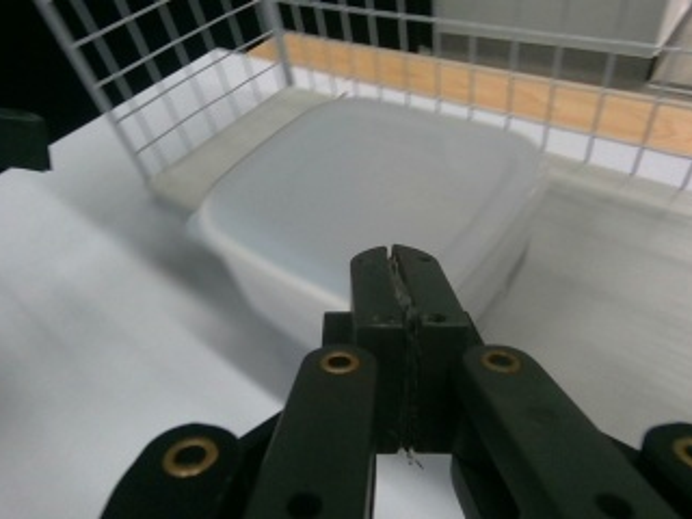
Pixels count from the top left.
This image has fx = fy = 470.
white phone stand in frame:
no
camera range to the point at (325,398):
6.2 cm
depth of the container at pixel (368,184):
19.3 cm
